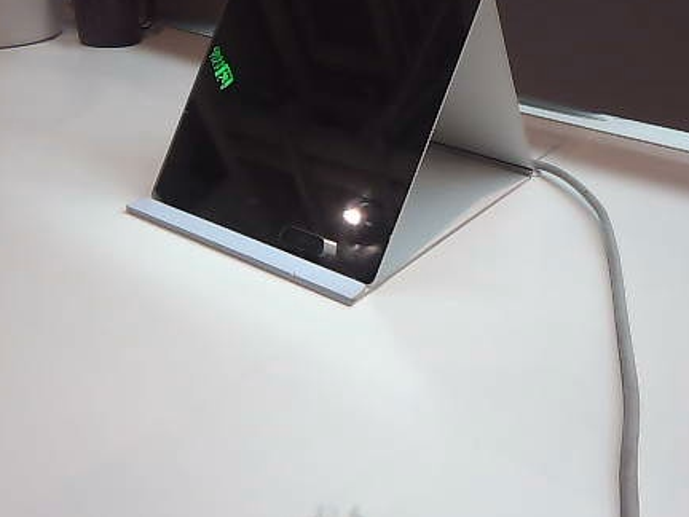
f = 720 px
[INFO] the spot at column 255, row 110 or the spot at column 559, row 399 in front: The spot at column 559, row 399
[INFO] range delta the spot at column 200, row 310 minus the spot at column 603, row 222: -10.0cm
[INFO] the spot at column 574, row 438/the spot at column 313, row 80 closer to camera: The spot at column 574, row 438
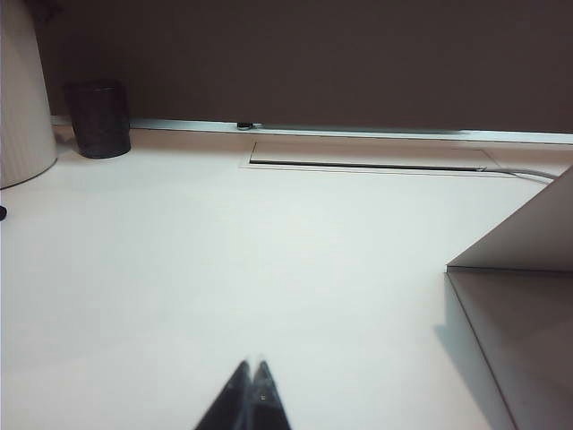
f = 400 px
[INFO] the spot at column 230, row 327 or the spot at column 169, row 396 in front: The spot at column 169, row 396
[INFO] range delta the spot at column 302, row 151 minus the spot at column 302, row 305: 28.6cm
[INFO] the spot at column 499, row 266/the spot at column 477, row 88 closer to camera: The spot at column 499, row 266
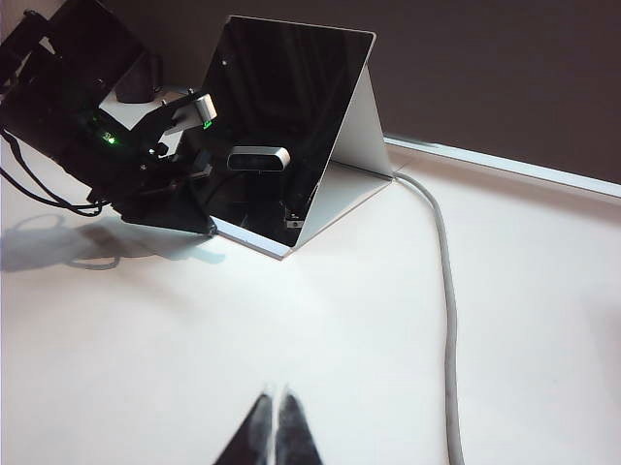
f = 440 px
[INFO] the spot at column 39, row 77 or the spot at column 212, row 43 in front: The spot at column 39, row 77
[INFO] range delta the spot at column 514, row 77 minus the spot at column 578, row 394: 28.4cm
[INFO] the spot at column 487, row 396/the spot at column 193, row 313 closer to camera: The spot at column 487, row 396
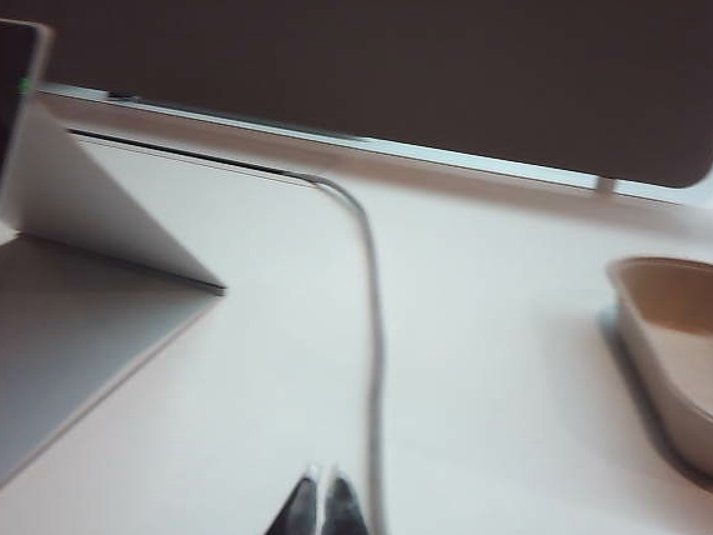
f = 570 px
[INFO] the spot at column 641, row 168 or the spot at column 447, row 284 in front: The spot at column 447, row 284
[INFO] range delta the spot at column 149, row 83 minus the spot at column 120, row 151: 13.3cm
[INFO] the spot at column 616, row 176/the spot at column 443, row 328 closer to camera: The spot at column 443, row 328
